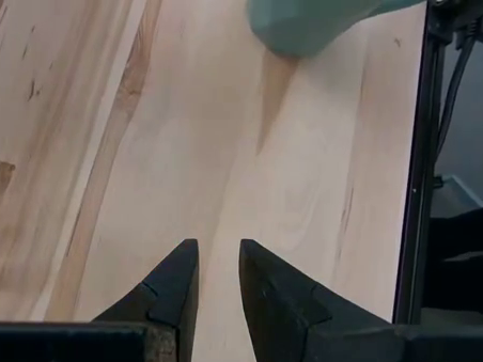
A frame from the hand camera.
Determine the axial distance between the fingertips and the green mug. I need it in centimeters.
15.6 cm
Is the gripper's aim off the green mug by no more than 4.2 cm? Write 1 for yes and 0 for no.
0
